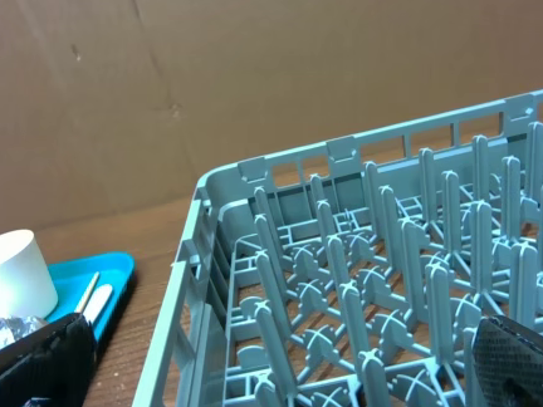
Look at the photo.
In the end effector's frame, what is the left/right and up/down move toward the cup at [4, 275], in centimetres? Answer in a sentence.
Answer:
Go 27 cm to the left and 17 cm down.
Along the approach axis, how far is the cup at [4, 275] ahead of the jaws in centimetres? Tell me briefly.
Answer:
25 cm ahead.
